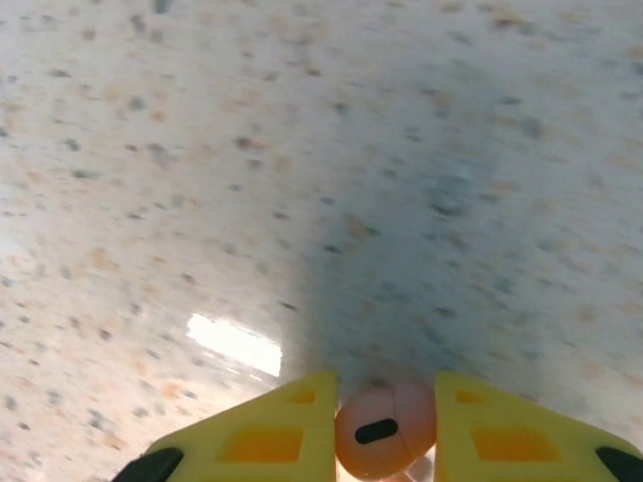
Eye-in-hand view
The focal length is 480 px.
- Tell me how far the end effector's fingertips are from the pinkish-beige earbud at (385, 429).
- approx. 0.7 centimetres
